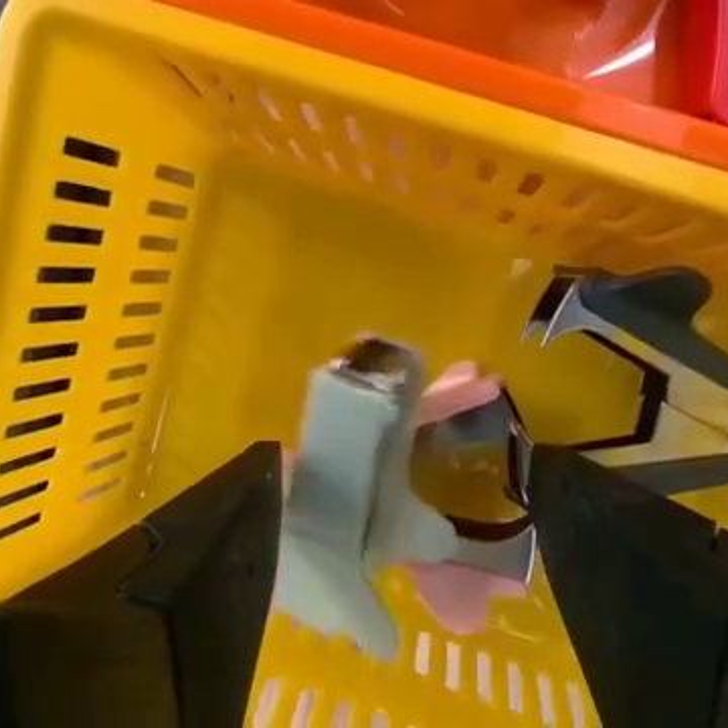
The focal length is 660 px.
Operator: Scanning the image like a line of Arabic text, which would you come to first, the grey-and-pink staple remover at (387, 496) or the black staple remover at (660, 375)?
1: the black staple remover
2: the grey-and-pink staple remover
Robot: 1: the black staple remover
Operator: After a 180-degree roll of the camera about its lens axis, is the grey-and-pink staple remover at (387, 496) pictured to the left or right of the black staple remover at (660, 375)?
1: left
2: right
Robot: 2: right
